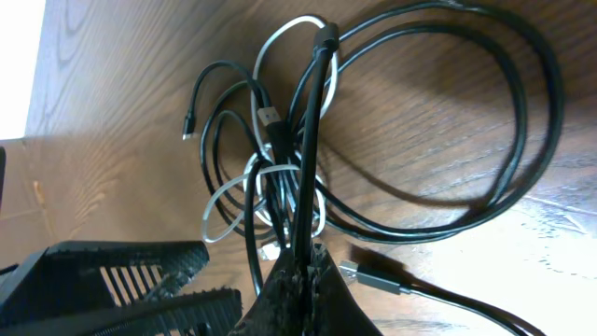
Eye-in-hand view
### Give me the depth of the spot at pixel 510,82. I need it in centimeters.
13.3 centimeters

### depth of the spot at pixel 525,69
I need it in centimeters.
12.9 centimeters

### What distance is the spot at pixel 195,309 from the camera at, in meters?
0.117 meters

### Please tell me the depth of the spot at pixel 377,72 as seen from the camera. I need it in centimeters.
17.0 centimeters

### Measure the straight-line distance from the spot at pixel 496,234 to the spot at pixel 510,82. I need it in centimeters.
7.2 centimeters

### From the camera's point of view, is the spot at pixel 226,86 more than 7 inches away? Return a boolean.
True

